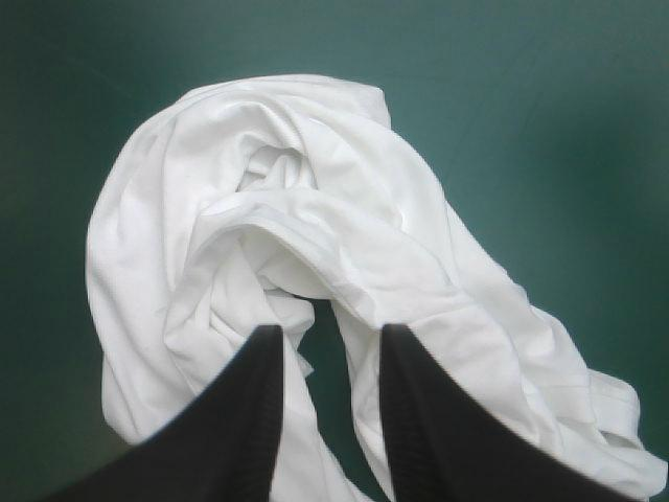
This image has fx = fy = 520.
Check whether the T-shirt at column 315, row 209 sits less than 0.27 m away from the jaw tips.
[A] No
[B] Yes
[B] Yes
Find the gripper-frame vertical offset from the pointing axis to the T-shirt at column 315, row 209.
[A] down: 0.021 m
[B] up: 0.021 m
[A] down: 0.021 m
